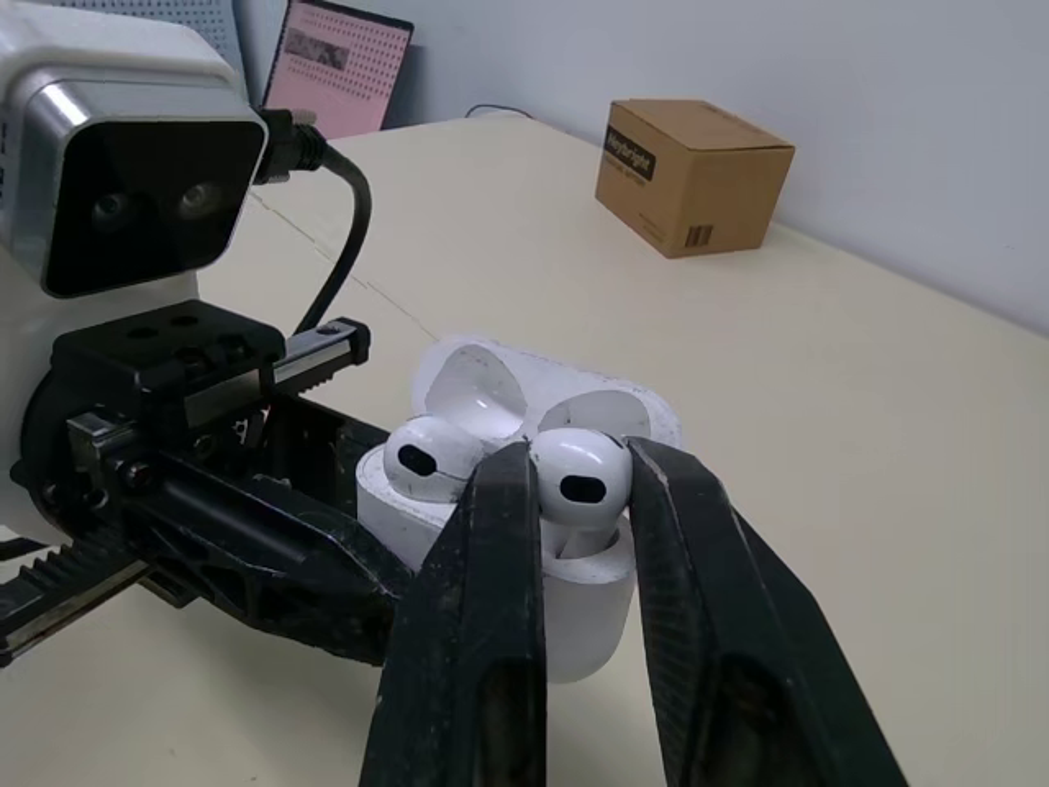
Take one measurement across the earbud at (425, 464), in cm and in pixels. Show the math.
Actual size ≈ 1.3 cm
Endpoints: (406, 495), (450, 424)
Apparent size = √((450 - 406)² + (495 - 424)²) = 84 px
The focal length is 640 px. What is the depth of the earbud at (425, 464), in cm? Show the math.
Depth = focal length · actual size / apparent size = 640 · 1.3 / 84 = 9.9 cm
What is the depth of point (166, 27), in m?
0.12
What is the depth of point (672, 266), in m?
0.55
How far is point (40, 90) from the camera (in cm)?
9.8
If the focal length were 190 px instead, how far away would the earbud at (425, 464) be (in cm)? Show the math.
Depth = focal length · actual size / apparent size = 190 · 1.3 / 84 = 2.9 cm
